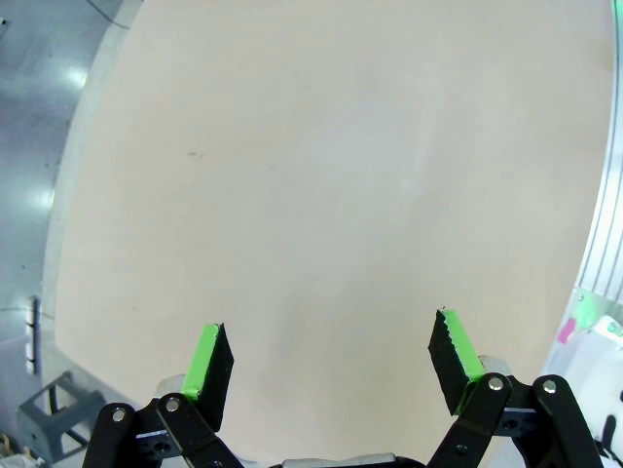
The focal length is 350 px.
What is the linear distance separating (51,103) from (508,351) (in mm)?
2152

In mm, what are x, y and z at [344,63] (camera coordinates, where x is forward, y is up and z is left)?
(330, 179, -33)

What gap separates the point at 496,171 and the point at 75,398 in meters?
2.04

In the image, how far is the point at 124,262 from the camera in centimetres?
38.5

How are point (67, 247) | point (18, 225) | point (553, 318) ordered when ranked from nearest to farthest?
point (553, 318) → point (67, 247) → point (18, 225)

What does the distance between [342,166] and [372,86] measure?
8.8 cm

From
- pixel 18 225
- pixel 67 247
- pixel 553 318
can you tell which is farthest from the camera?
pixel 18 225

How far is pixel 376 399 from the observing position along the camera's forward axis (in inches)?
13.31

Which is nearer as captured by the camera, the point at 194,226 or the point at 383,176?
the point at 383,176

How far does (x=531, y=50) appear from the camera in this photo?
292mm

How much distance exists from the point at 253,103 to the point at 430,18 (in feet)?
0.70

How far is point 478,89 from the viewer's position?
307mm

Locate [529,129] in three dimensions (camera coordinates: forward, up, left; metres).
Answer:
(0.300, 0.112, -0.221)

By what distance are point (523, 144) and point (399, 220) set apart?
0.15 m

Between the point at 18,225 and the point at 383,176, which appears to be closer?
the point at 383,176

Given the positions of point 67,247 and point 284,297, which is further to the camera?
point 67,247

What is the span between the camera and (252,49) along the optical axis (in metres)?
0.35

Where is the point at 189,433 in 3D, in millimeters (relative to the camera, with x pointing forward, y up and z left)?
(81, -52, 33)

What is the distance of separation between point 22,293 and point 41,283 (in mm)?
239

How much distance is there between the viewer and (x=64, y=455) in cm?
120.4

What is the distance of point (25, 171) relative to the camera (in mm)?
1509

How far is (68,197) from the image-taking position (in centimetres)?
143.4

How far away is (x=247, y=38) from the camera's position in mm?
347
